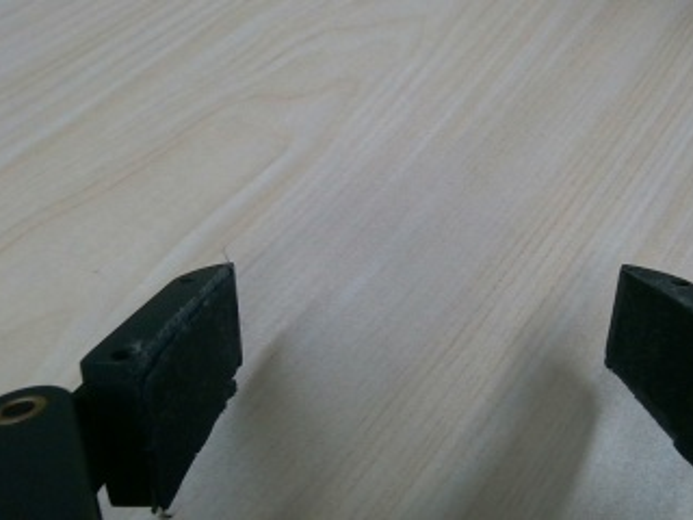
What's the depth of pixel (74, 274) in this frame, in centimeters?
13 cm.
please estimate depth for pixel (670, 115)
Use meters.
0.14 m.
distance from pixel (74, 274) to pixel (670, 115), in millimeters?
176 mm.
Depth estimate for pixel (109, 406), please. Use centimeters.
6 cm.
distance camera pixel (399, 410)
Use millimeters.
104 mm.
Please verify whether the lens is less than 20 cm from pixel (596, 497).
Yes.
